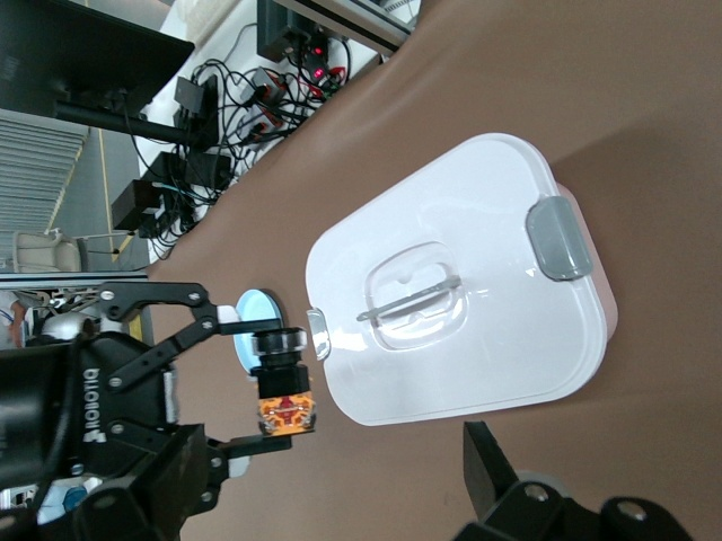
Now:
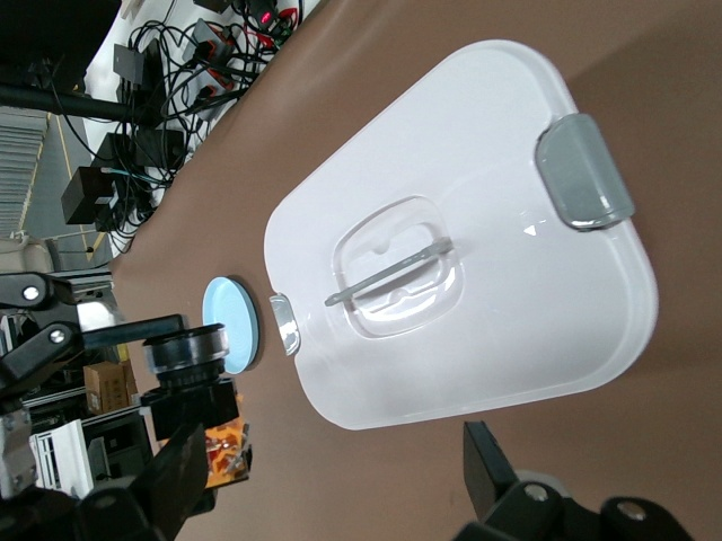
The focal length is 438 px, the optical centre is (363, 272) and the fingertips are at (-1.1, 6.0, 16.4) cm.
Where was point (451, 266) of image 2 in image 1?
[459, 298]
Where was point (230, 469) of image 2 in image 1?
[303, 423]
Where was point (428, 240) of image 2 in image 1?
[442, 276]
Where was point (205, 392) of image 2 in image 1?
[290, 371]
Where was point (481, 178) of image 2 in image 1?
[485, 234]
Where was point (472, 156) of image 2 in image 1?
[480, 217]
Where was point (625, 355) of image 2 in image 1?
[581, 375]
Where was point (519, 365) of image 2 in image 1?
[504, 378]
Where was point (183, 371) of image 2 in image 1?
[277, 356]
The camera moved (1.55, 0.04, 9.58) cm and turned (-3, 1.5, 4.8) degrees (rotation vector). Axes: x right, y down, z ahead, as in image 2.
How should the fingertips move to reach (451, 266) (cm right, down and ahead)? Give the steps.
Same point in image 1: (459, 298)
Lens distortion: small
Corrected for the turn = (459, 298) rotated by (3, -1.5, -4.8) degrees = (448, 267)
Parallax in x = 448 − 451 = -3 px, too small to triangulate
Estimated depth ≈ 31.1 cm
Right of the camera = (x − centre x) × depth / focal length = (451 − 363) × 31.1 / 438 = 6.2 cm
Down from the camera = (y − centre y) × depth / focal length = (266 − 272) × 31.1 / 438 = -0.4 cm
Offset = (right, down, depth) − fingertips = (6.2, -0.4, 31.1) − (-1.1, 6.0, 16.4) = (7.3, -6.4, 14.7) cm
Between the fingers? no
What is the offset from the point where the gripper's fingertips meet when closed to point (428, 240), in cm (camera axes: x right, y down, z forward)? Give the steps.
Same point in image 1: (442, 276)
Lens distortion: small
Corrected for the turn = (442, 276) rotated by (3, -1.5, -4.8) degrees = (429, 247)
Parallax in y = 247 − 240 = 7 px, too small to triangulate
Estimated depth ≈ 32.4 cm
Right of the camera = (x − centre x) × depth / focal length = (428 − 363) × 32.4 / 438 = 4.8 cm
Down from the camera = (y − centre y) × depth / focal length = (240 − 272) × 32.4 / 438 = -2.4 cm
Offset = (right, down, depth) − fingertips = (4.8, -2.4, 32.4) − (-1.1, 6.0, 16.4) = (5.9, -8.4, 16.0) cm
Between the fingers? no
